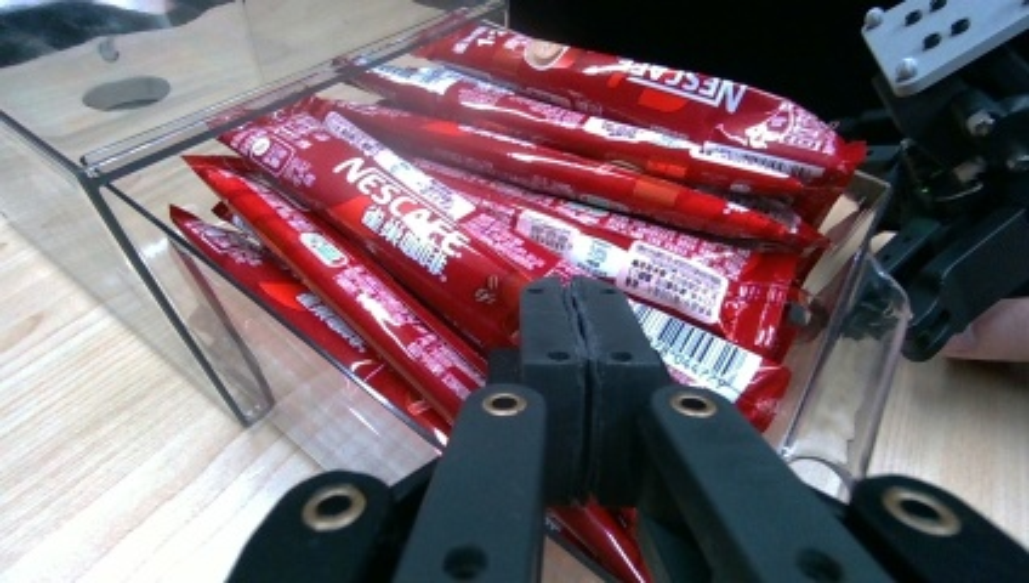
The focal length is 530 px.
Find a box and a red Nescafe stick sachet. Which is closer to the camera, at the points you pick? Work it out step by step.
Box: at (120, 103), depth ≈ 27.8 cm
Red Nescafe stick sachet: at (544, 168), depth ≈ 14.0 cm
Compare the depths: 14.0 < 27.8
Closer: red Nescafe stick sachet
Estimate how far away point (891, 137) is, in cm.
23.3
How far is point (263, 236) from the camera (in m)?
0.129
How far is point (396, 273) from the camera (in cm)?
12.5
